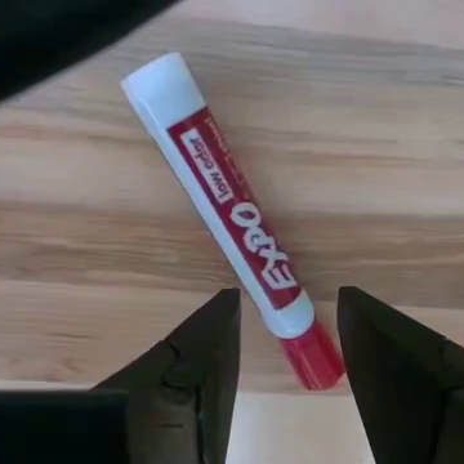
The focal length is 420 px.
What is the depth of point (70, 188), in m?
0.133
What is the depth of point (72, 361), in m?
0.158
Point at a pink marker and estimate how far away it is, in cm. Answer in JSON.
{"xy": [163, 90], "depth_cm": 11.1}
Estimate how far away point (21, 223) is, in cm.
13.6
